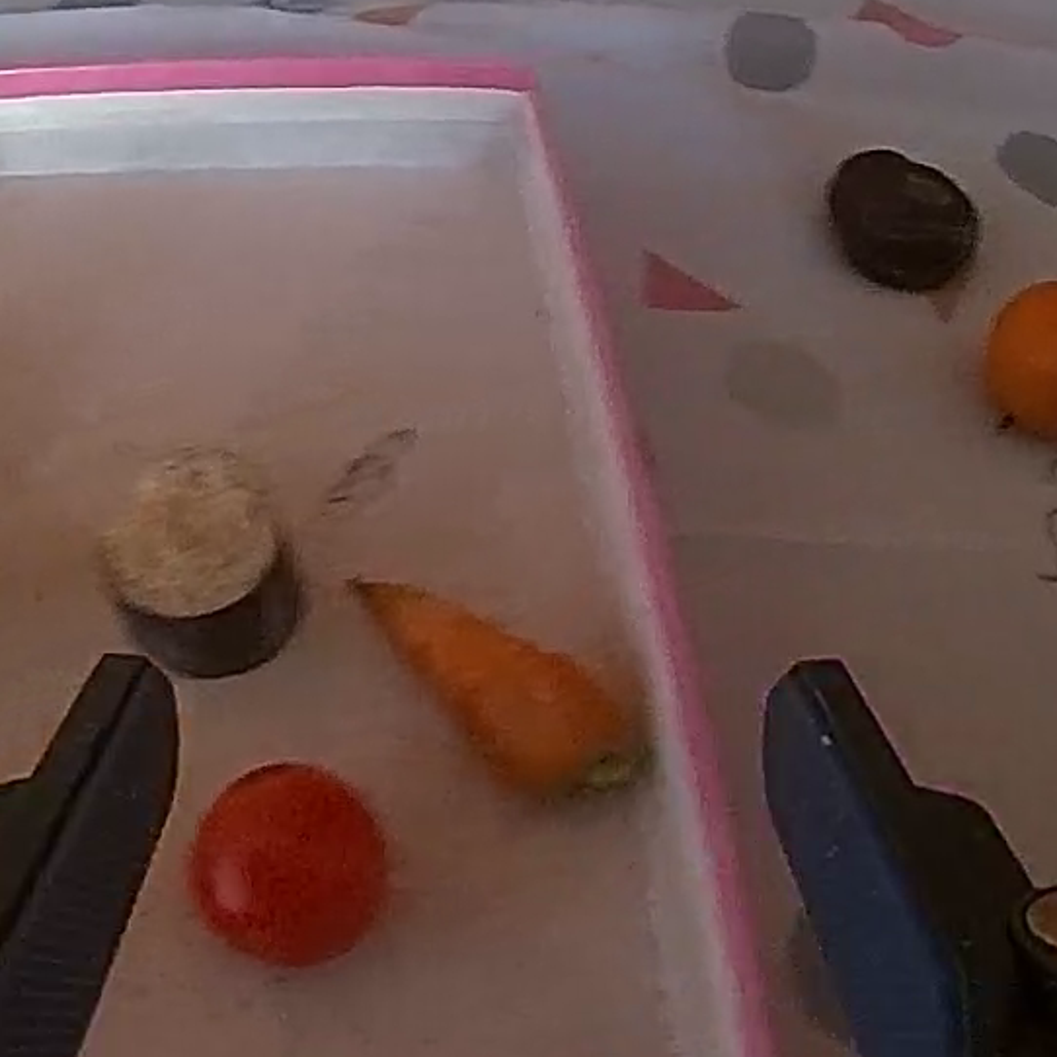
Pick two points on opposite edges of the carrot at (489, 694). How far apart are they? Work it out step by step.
Physical span ≈ 2.0 cm
Edges: (466, 745), (518, 634)
Span in the image = √((518 − 466)² + (745 − 634)²) = 123 px
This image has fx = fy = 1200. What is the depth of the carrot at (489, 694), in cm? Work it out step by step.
Depth = focal length × physical span ÷ span in the image = 1200 × 2.0 ÷ 123 = 19.5 cm
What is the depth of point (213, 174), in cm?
30.3
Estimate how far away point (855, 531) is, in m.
0.239
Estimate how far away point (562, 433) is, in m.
0.244
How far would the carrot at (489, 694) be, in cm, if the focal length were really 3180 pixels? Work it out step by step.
Depth = focal length × physical span ÷ span in the image = 3180 × 2.0 ÷ 123 = 51.7 cm
